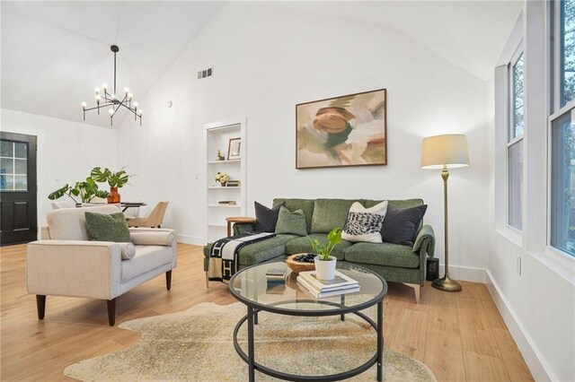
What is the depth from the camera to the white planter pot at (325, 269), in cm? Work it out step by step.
Edges: (329, 256), (329, 280)
True span across the line of sight ≈ 13.9 cm
Span in the image = 280 - 256 = 24 px
Focal length ≈ 290 px
Depth = focal length * true span / span in the image = 290 * 13.9 / 24 = 168.0 cm
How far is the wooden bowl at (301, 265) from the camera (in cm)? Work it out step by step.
Edges: (285, 263), (314, 263)
True span across the line of sight ≈ 18.3 cm
Span in the image = 314 - 285 = 29 px
Depth = focal length * true span / span in the image = 290 * 18.3 / 29 = 183.0 cm
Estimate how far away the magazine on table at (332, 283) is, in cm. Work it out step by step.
Edges: (302, 280), (358, 282)
True span across the line of sight ≈ 31.7 cm
Span in the image = sqrt((358 - 302)^2 + (282 - 280)^2) = 56 px
Depth = focal length * true span / span in the image = 290 * 31.7 / 56 = 164.2 cm
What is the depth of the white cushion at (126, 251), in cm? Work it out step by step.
Edges: (118, 243), (133, 257)
True span across the line of sight ≈ 16.5 cm
Span in the image = sqrt((133 - 118)^2 + (257 - 243)^2) = 21 px
Depth = focal length * true span / span in the image = 290 * 16.5 / 21 = 227.9 cm
